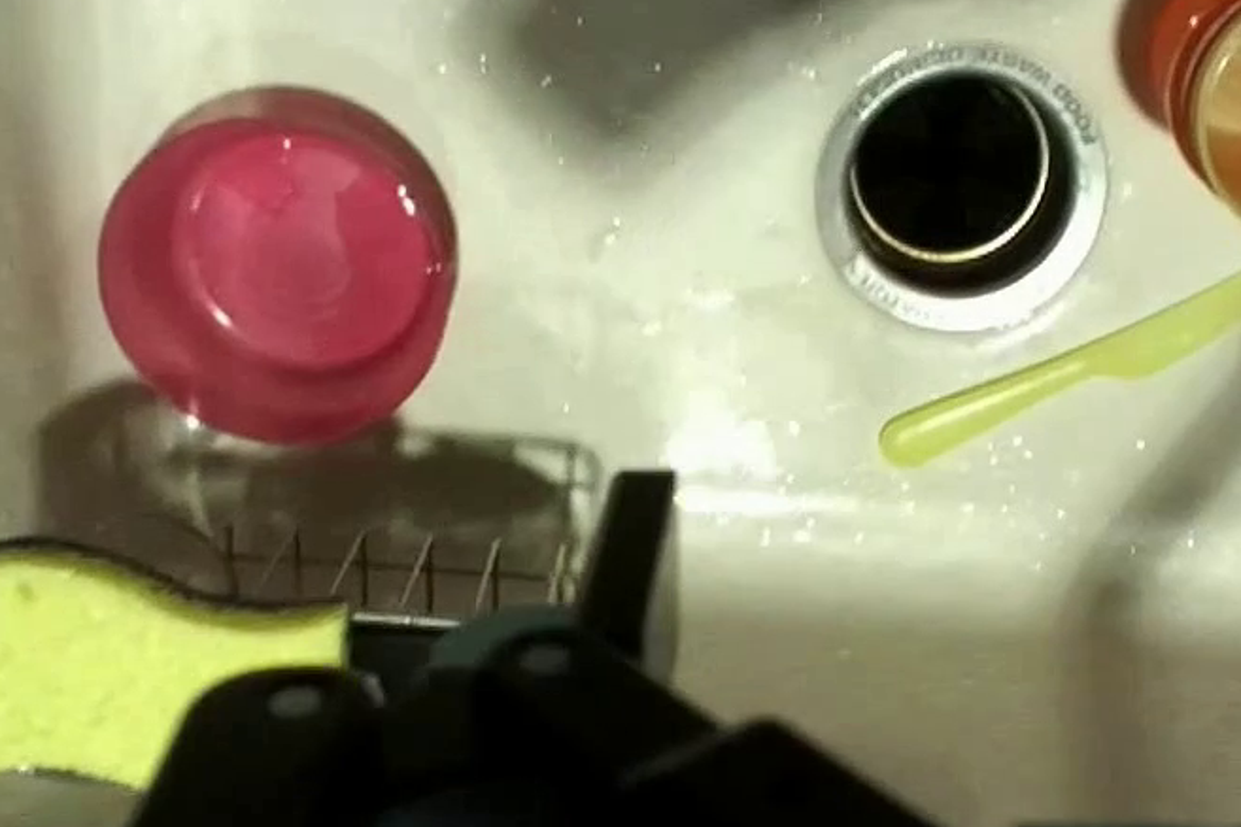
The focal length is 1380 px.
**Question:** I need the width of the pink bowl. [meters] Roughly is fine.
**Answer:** 0.12 m

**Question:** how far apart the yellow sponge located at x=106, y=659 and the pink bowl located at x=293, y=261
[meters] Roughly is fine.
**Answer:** 0.18 m

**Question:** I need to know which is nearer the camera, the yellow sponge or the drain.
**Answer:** the yellow sponge

